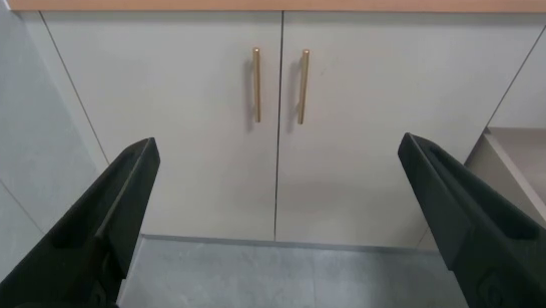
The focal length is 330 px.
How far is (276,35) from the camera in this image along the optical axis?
1.719ft

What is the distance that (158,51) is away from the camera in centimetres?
54.6

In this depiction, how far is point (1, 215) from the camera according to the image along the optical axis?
1.587 feet

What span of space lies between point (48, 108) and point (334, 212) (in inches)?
26.20

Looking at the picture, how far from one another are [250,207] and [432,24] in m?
0.551

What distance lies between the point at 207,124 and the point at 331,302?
620 mm

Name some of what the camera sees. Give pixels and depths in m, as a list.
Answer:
- cabinet doors [278,127]: 0.653 m

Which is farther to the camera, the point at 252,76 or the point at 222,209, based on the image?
the point at 222,209

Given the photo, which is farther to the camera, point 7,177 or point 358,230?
point 358,230

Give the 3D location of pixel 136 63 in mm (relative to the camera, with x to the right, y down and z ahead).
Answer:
(-238, -158, 563)

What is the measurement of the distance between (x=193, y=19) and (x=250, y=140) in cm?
26.1

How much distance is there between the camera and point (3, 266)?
0.487 meters

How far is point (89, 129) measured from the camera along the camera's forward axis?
2.187 feet

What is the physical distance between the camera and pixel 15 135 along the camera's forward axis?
0.508 metres

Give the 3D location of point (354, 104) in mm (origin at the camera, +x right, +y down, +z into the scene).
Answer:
(148, -89, 609)

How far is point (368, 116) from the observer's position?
0.626 m

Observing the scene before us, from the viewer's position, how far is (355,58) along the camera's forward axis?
1.795 ft

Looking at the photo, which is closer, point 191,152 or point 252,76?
point 252,76
